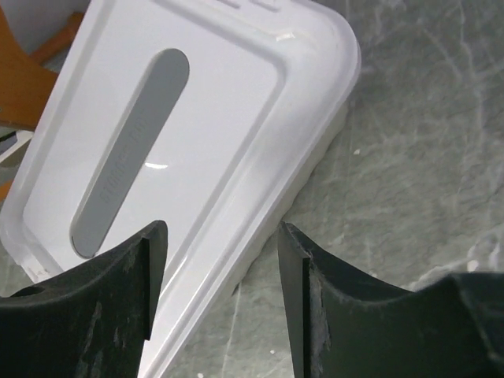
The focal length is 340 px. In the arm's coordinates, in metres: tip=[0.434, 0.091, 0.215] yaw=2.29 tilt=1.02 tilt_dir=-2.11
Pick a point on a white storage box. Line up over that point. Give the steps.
White storage box: pixel (186, 129)
Spot straight below the gripper: (325, 220)
Error right in the picture ~ -0.054 m
Error up in the picture ~ 0.061 m
Picture right, in the arm's axes = (cos(yaw), sin(yaw)) = (cos(2.29), sin(2.29)) = (-0.659, 0.752)
Picture up, in the arm's axes = (-sin(yaw), cos(yaw)) = (-0.752, -0.659)
Move = error right * picture right + error up * picture up = -0.054 * (-0.659, 0.752) + 0.061 * (-0.752, -0.659) = (-0.010, -0.081) m
Target = tip + move = (0.434, 0.091) + (-0.010, -0.081) = (0.424, 0.010) m
Distance to move = sqrt((-0.010)**2 + (-0.081)**2) = 0.082 m
Lined up already (within 0.02 m)? 0.082 >= 0.02, so no
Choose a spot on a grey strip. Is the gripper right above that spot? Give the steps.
Grey strip: pixel (165, 83)
Spot straight below the gripper: (325, 220)
Error right in the picture ~ -0.071 m
Error up in the picture ~ 0.094 m
Picture right, in the arm's axes = (cos(yaw), sin(yaw)) = (cos(2.29), sin(2.29)) = (-0.659, 0.752)
Picture up, in the arm's axes = (-sin(yaw), cos(yaw)) = (-0.752, -0.659)
Move = error right * picture right + error up * picture up = -0.071 * (-0.659, 0.752) + 0.094 * (-0.752, -0.659) = (-0.024, -0.115) m
Target = tip + move = (0.434, 0.091) + (-0.024, -0.115) = (0.410, -0.024) m
Distance to move = sqrt((-0.024)**2 + (-0.115)**2) = 0.117 m
Lined up (within 0.02 m)? 0.117 >= 0.02, so no
